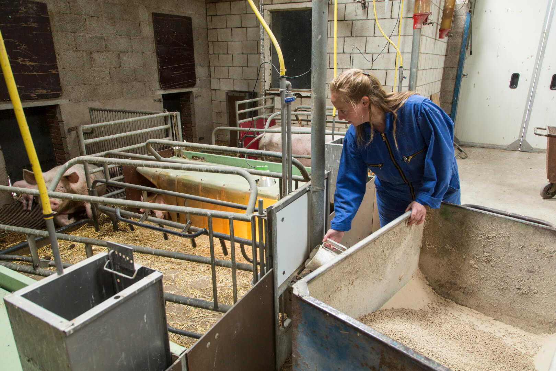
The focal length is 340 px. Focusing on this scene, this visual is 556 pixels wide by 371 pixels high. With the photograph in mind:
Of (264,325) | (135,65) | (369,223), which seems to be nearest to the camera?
(264,325)

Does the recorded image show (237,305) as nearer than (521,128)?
Yes

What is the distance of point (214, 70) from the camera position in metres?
7.77

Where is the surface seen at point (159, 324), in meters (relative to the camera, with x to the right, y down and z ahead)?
(-0.34, 0.40, 0.99)

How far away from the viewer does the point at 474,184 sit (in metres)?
5.00

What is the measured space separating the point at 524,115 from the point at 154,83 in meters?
7.22

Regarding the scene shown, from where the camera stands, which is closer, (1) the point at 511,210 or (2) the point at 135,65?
(1) the point at 511,210

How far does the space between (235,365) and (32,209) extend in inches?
156

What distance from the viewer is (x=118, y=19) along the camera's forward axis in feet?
19.1

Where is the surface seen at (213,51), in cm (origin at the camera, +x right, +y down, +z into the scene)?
(-144, -300, 763)

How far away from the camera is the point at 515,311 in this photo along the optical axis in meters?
1.70

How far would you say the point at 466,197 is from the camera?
15.0 feet

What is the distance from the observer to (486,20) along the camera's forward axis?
6.66m

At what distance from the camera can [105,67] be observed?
5691 mm

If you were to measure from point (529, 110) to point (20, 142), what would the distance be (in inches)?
350

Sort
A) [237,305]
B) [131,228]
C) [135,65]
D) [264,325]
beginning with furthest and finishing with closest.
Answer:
[135,65] > [131,228] > [264,325] > [237,305]

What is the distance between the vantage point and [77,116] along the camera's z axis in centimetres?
539

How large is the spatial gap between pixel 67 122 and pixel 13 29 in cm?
135

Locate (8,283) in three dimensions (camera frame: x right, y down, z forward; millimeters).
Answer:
(-1232, 447, 1565)

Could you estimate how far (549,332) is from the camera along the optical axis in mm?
1588

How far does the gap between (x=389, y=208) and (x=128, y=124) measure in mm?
5422

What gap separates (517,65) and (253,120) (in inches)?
212

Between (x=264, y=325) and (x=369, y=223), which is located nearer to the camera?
(x=264, y=325)
